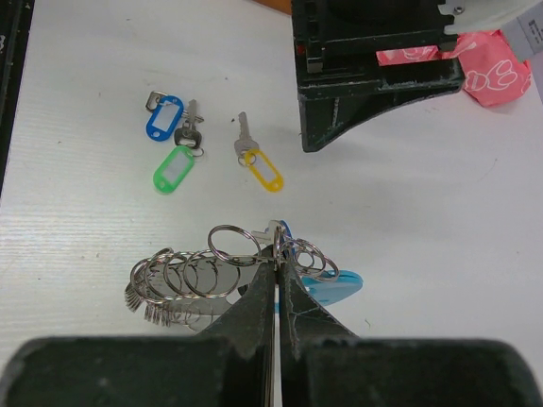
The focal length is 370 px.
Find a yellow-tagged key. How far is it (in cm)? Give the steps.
Location: (259, 164)
Opposite edges: (248, 151), (279, 189)
Size in pixels = sqrt((279 - 248)^2 + (189 - 151)^2) = 49 px
Real size: about 4.8 cm
Depth = focal length * real size / size in pixels = 370 * 4.8 / 49 = 36.2 cm
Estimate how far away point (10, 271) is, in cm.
26.0
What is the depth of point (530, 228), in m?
0.48
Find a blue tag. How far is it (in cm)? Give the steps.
Location: (166, 115)
Opposite edges: (153, 111), (177, 125)
Size in pixels = sqrt((177 - 153)^2 + (125 - 111)^2) = 28 px
Real size: about 2.4 cm
Depth = focal length * real size / size in pixels = 370 * 2.4 / 28 = 31.7 cm
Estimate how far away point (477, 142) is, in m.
0.50
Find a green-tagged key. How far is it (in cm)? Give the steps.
Location: (173, 170)
Opposite edges: (164, 162), (183, 177)
Size in pixels = sqrt((183 - 164)^2 + (177 - 162)^2) = 24 px
Real size: about 2.0 cm
Depth = focal length * real size / size in pixels = 370 * 2.0 / 24 = 30.8 cm
